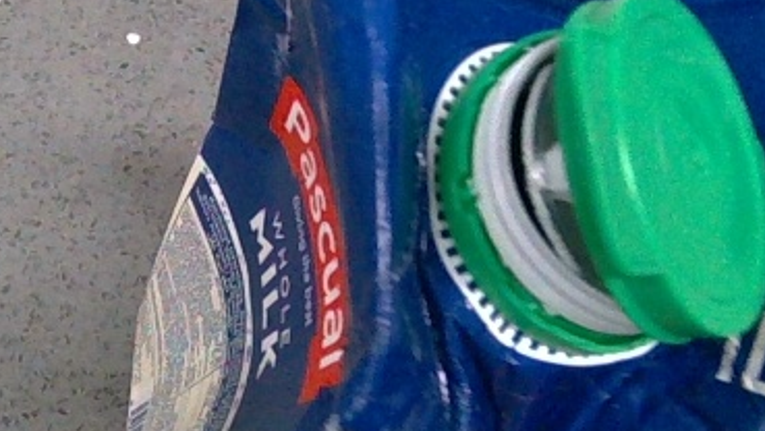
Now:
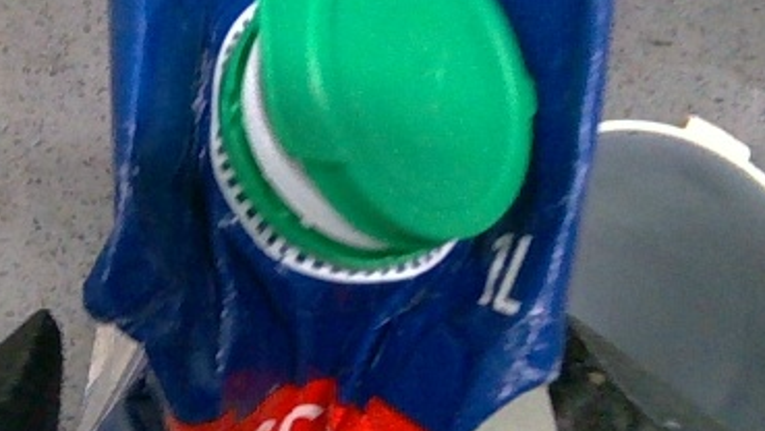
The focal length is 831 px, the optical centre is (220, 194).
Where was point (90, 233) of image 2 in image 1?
hidden
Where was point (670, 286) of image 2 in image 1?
out of view
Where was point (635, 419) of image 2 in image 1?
on the gripper
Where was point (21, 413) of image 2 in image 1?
on the gripper
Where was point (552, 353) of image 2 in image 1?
on the gripper
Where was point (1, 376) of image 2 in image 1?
on the gripper
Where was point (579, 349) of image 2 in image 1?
on the gripper
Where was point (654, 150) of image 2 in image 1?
out of view
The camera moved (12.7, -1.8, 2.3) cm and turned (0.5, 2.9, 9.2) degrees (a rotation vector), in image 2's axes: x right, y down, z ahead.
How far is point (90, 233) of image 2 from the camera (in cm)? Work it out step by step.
Match in image 1: hidden, so can't triangulate
Depth ≈ 27.7 cm
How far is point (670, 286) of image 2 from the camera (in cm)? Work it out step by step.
Match in image 1: out of view, so can't triangulate
Depth ≈ 23.0 cm
